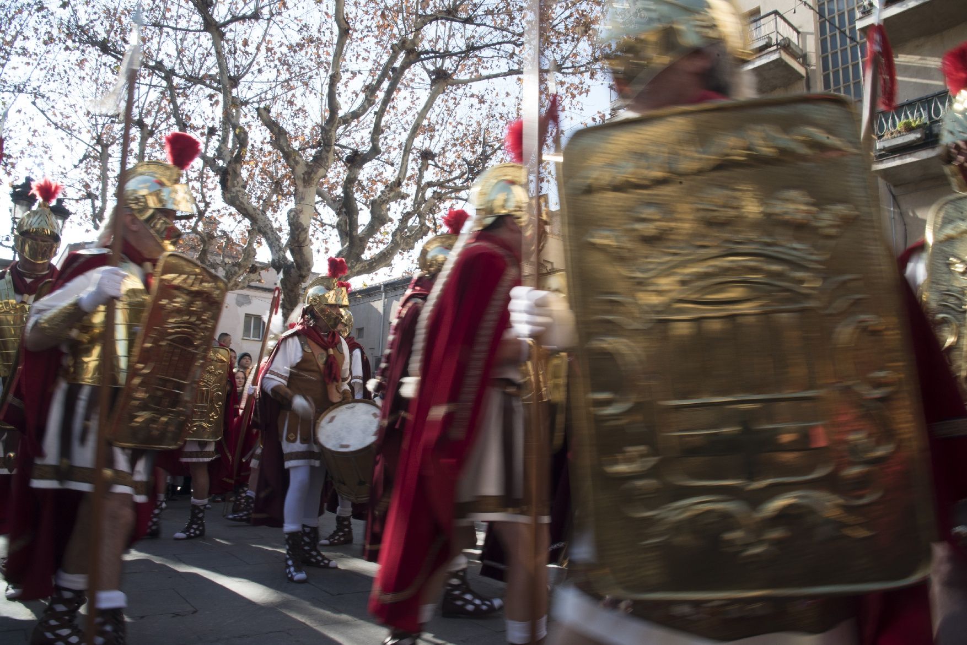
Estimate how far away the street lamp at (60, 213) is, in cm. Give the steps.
Endpoints: (58, 198), (62, 232)
Physical size ≈ 33.3 cm
Apparent size = √((62 - 58)² + (232 - 198)²) = 34 px
Focal length ≈ 740 px
Depth = focal length · physical size / apparent size = 740 · 33.3 / 34 = 724.8 cm
